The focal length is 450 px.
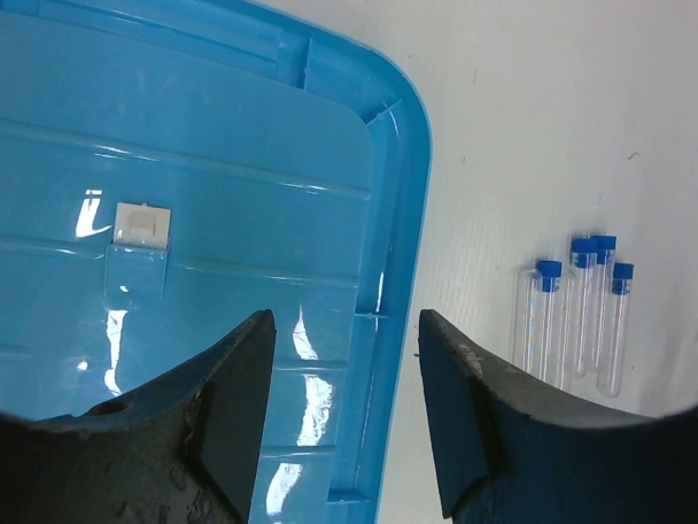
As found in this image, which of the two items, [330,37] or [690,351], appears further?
[690,351]

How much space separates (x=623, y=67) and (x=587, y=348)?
173mm

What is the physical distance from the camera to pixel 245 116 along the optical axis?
7.43 inches

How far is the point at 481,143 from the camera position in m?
0.238

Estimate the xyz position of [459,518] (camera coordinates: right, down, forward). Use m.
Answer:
(0.024, 0.055, 0.095)

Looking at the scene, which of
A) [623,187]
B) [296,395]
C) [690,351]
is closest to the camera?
[296,395]

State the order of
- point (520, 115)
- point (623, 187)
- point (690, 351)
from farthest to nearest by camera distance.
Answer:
1. point (690, 351)
2. point (623, 187)
3. point (520, 115)

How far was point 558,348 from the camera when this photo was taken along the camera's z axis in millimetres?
267

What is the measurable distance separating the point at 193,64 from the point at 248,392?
5.39 inches

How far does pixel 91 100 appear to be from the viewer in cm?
16.9

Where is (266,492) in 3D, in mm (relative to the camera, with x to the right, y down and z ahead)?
(-38, 107, 208)

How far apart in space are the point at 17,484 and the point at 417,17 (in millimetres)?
238

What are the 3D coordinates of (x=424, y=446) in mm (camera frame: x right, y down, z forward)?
(41, 101, 243)

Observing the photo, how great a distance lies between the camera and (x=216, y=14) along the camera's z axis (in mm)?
181

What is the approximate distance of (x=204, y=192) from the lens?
186 mm

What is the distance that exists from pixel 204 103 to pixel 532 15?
0.603 ft

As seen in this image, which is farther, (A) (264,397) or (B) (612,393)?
(B) (612,393)

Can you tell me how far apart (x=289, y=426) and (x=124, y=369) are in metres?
0.077

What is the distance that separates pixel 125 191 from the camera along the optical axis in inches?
6.93

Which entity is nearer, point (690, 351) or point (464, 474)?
point (464, 474)

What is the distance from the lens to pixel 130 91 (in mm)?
173

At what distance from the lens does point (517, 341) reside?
25.7 cm

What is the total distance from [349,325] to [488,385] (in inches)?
5.24
